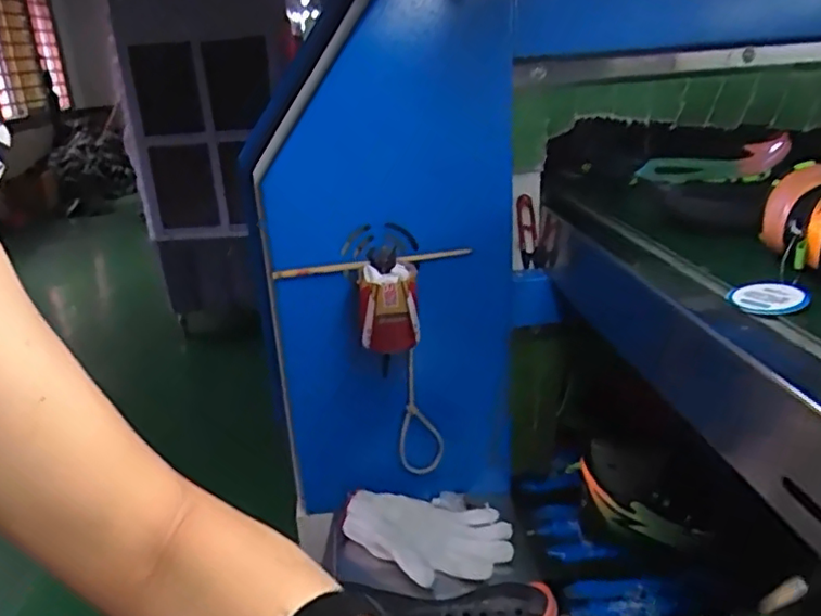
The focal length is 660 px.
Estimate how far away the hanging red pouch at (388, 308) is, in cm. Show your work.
Endpoints: (396, 264), (400, 352)
Physical size ≈ 10.0 cm
Size in the image = √((400 - 396)² + (352 - 264)²) = 88 px
Depth = focal length × physical size / size in the image = 660 × 10.0 / 88 = 75.0 cm
